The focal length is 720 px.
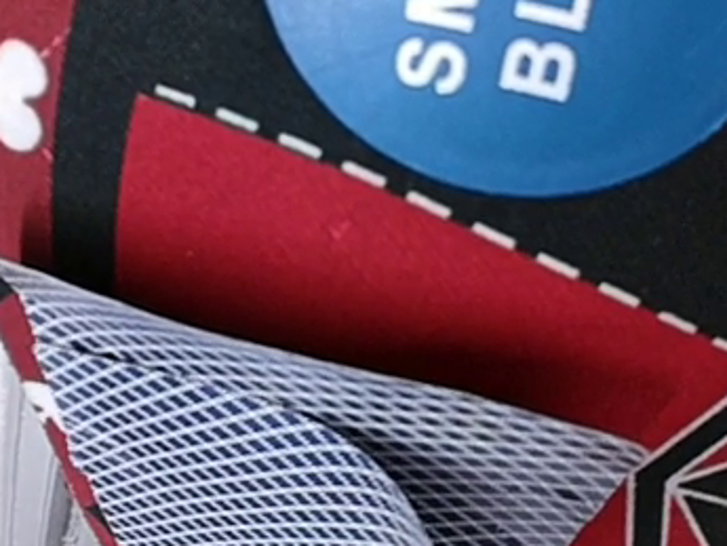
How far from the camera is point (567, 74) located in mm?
60

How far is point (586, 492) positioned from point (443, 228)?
3.9cm

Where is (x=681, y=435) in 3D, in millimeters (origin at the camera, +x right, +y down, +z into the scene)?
(39, 21, 81)

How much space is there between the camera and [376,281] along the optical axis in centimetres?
8.2

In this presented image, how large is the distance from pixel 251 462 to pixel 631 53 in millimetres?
70

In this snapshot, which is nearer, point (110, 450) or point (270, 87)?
point (270, 87)

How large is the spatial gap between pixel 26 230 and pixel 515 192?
0.065 meters

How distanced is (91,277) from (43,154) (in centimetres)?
1.9

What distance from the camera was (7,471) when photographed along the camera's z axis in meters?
0.144

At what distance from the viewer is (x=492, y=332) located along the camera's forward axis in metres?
0.081

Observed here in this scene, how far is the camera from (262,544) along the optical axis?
0.347ft

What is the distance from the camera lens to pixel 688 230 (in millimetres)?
68

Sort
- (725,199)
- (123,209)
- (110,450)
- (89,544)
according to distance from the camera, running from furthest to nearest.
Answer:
(89,544), (110,450), (123,209), (725,199)

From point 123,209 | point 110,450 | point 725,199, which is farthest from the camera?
point 110,450

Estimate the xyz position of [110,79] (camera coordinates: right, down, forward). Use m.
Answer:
(-0.029, -0.022, 0.076)

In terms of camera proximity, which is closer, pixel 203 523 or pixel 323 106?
pixel 323 106

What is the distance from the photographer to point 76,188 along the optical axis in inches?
3.37

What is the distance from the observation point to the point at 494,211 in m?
0.073

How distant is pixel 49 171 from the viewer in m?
0.085

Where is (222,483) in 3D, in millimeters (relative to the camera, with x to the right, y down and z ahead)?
(-21, 31, 101)

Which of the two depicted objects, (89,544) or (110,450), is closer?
(110,450)

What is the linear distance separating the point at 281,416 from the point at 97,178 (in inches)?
1.45
